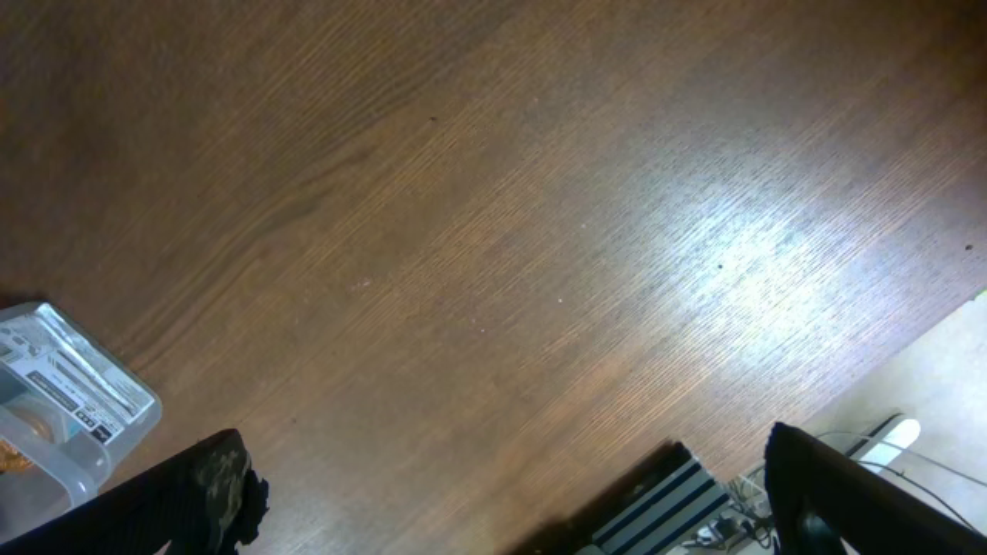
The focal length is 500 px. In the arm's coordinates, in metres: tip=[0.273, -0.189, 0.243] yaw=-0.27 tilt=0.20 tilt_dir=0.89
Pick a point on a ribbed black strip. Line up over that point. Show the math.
Ribbed black strip: pixel (628, 518)
Where the gripper would land: (461, 236)
Offset right in the image ≈ 0.129 m
Offset up in the image ≈ -0.226 m
Image right, in the arm's axes = (cos(yaw), sin(yaw)) = (cos(-0.27), sin(-0.27)) = (0.964, -0.267)
Image up, in the arm's axes = (-sin(yaw), cos(yaw)) = (0.267, 0.964)
Move = offset right × image right + offset up × image up = 0.129 × (0.964, -0.267) + (-0.226) × (0.267, 0.964) = (0.064, -0.252) m
New position = tip + move = (0.273, -0.189) + (0.064, -0.252) = (0.337, -0.441) m
Length of the move = √(0.064² + (-0.252)²) = 0.260 m
Lined up to begin with (within 0.02 m)? 0.260 ≥ 0.02, so no
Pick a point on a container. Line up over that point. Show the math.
Container: pixel (80, 410)
Where the gripper would land: (461, 236)
Offset right in the image ≈ -0.224 m
Offset up in the image ≈ -0.090 m
Image right, in the arm's axes = (cos(yaw), sin(yaw)) = (cos(-0.27), sin(-0.27)) = (0.964, -0.267)
Image up, in the arm's axes = (-sin(yaw), cos(yaw)) = (0.267, 0.964)
Move = offset right × image right + offset up × image up = -0.224 × (0.964, -0.267) + (-0.090) × (0.267, 0.964) = (-0.240, -0.027) m
New position = tip + move = (0.273, -0.189) + (-0.240, -0.027) = (0.033, -0.216) m
Length of the move = √((-0.240)² + (-0.027)²) = 0.242 m
Lined up to begin with (within 0.02 m)? 0.242 ≥ 0.02, so no
